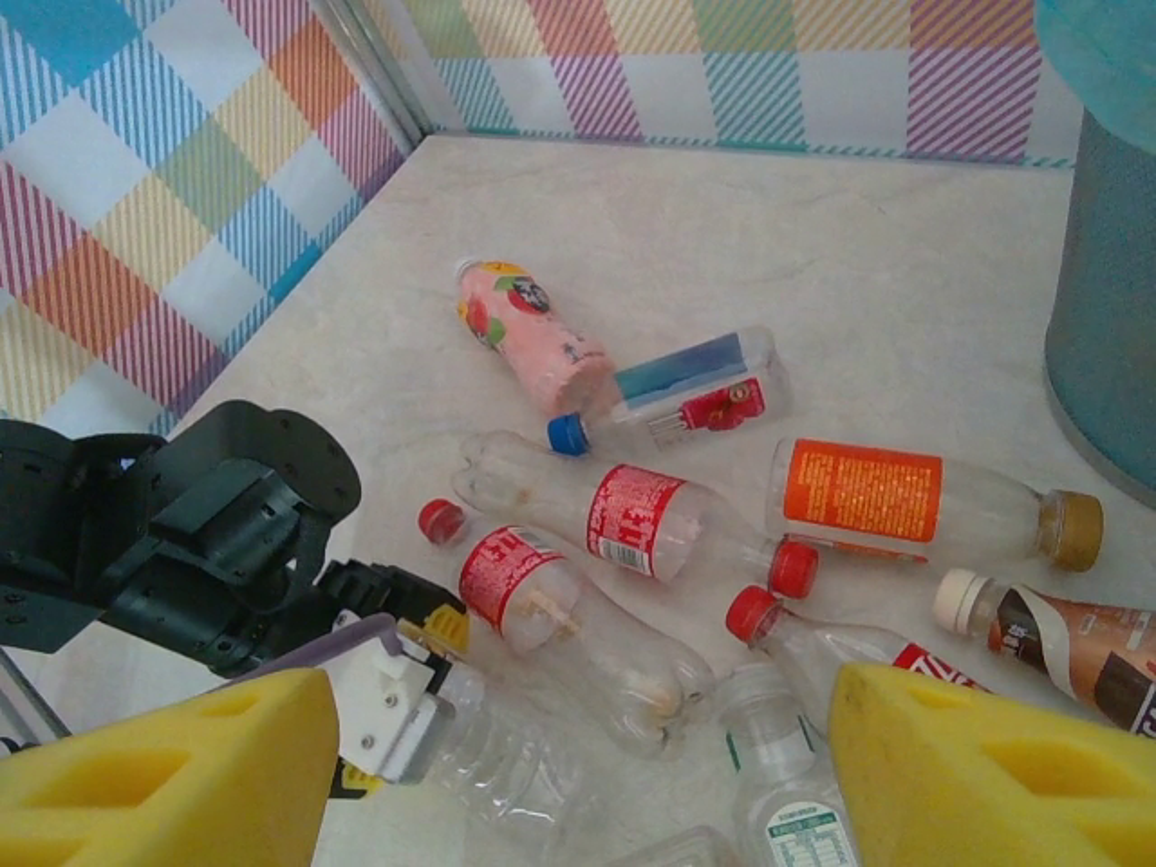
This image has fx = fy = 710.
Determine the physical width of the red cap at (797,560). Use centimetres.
2.3 cm
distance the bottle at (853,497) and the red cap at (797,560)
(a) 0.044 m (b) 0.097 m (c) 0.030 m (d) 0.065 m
(a) 0.044 m
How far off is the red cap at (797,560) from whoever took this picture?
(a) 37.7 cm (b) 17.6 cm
(a) 37.7 cm
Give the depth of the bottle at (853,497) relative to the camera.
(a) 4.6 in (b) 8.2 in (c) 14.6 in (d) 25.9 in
(c) 14.6 in
